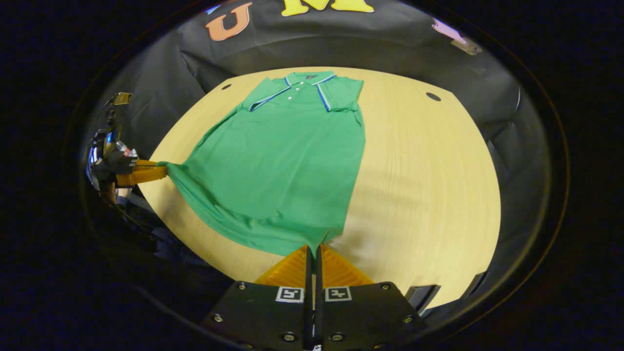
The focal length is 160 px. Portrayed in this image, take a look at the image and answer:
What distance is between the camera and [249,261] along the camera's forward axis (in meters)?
0.19

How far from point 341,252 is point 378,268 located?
58mm

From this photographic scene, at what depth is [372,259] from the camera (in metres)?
0.17

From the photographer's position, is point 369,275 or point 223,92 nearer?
point 369,275

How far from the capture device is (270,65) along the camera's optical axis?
528mm

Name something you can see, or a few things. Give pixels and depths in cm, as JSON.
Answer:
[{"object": "table", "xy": [428, 185], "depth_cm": 19.9}]

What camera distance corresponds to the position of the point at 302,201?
219mm

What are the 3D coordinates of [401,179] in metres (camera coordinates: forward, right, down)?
(0.213, 0.137, -0.001)

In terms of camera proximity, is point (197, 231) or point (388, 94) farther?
point (388, 94)

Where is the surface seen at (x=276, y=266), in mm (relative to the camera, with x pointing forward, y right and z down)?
(98, -27, 73)

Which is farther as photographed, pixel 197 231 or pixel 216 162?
pixel 216 162

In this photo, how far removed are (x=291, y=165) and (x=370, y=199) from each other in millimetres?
137

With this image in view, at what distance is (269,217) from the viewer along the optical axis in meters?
0.21

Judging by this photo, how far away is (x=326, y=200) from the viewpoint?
21.6cm

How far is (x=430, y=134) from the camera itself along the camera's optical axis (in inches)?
9.66

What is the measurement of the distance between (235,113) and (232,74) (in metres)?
0.56

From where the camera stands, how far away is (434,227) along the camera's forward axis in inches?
6.61

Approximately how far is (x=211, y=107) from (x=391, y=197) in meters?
0.67
